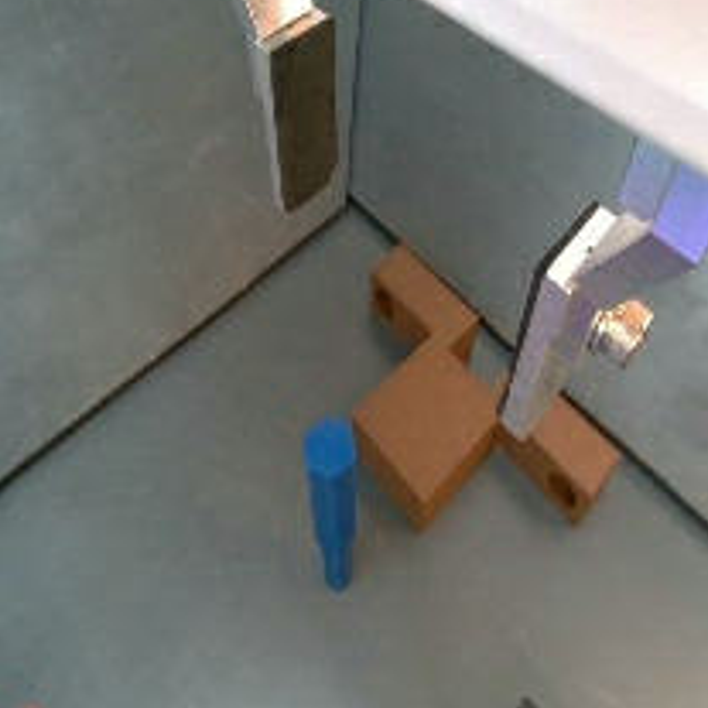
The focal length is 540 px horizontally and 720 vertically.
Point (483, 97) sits 388 millimetres from the camera.
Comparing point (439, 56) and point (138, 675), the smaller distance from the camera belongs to point (138, 675).
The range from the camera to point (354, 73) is 445 millimetres.
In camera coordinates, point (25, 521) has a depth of 316 millimetres.
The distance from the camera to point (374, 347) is 378 millimetres.
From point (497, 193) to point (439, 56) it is 95 millimetres.
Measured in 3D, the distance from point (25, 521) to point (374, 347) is 231 millimetres.
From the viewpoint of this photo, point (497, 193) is 380 millimetres away.
